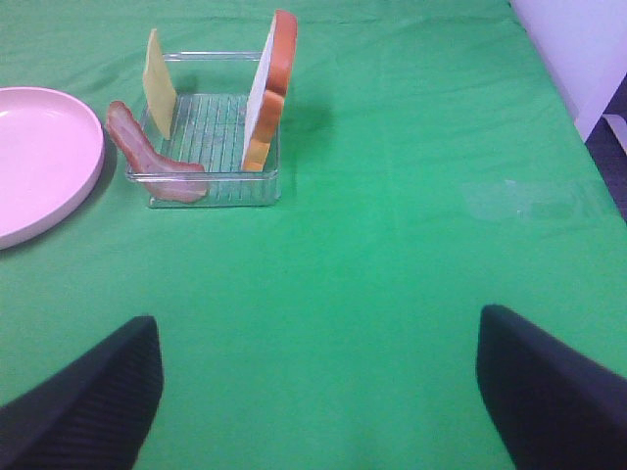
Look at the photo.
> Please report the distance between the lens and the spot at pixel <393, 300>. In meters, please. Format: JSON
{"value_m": 0.400}
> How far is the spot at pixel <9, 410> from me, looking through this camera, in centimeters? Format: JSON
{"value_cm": 7.8}
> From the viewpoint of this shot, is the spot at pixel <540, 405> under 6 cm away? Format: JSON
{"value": false}
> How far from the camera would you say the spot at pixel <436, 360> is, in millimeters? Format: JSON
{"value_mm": 368}
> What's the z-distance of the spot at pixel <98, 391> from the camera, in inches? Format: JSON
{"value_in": 3.5}
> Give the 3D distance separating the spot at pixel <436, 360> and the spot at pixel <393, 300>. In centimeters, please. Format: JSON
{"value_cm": 5.8}
